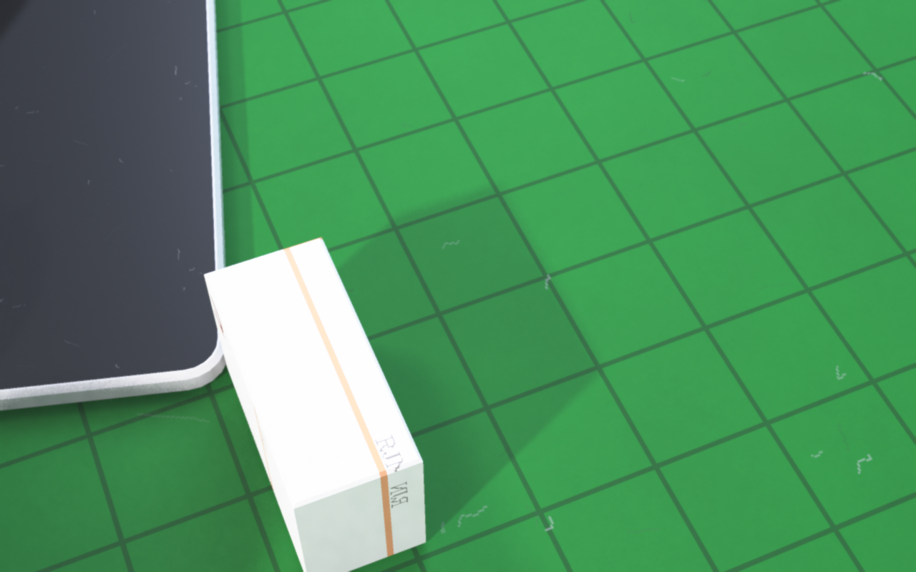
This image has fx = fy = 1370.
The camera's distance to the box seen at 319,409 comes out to 0.303 m.
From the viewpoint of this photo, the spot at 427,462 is 0.342 m away.
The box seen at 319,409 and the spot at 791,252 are 0.151 m apart.
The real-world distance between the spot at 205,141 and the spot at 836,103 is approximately 0.190 m.
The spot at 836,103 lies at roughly 0.415 m from the camera.
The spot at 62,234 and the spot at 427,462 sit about 0.120 m from each other.
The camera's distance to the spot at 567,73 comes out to 0.422 m.
